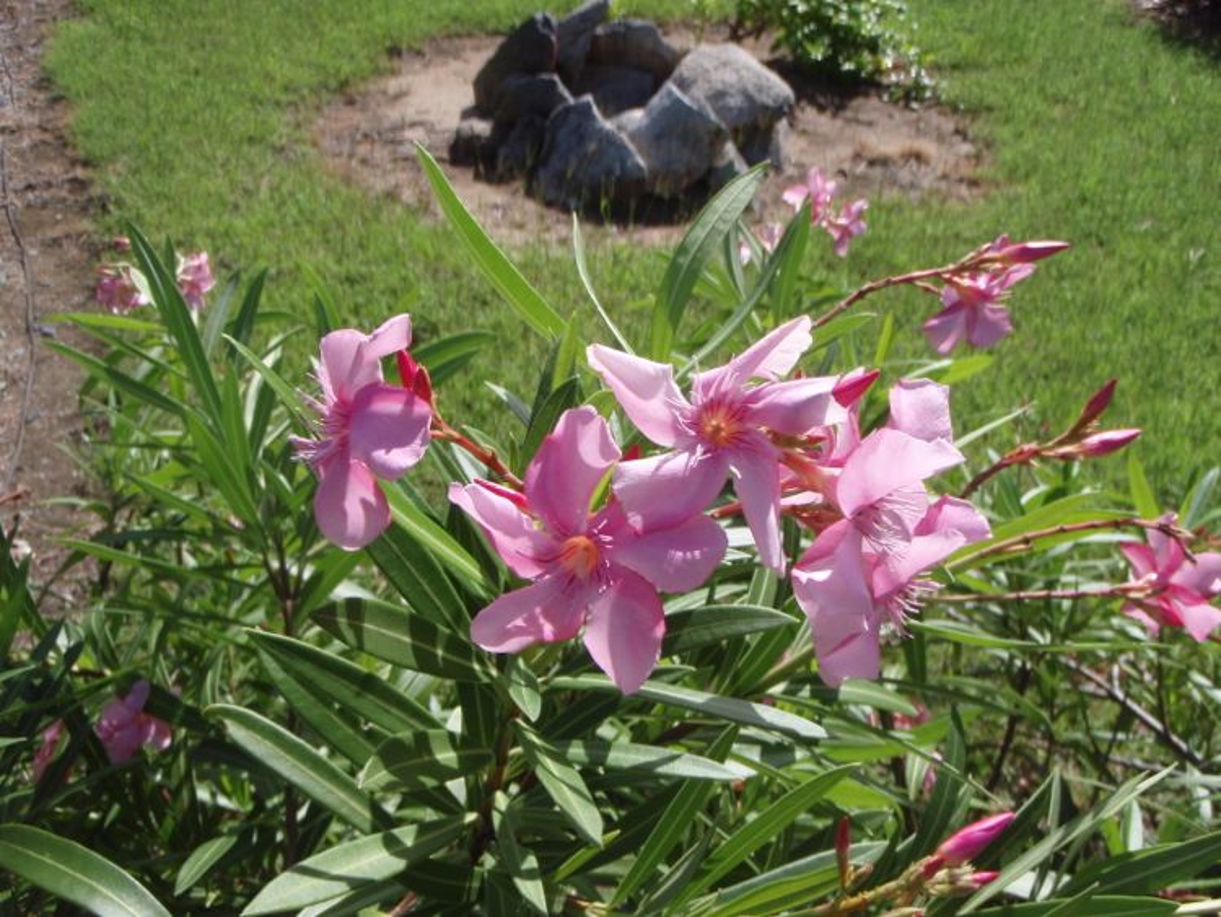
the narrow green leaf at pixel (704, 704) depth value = 44.7 cm.
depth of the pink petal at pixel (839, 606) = 38.9 cm.
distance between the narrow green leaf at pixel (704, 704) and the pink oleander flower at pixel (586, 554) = 6.8 cm.
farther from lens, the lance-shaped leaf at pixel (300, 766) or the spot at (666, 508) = The lance-shaped leaf at pixel (300, 766).
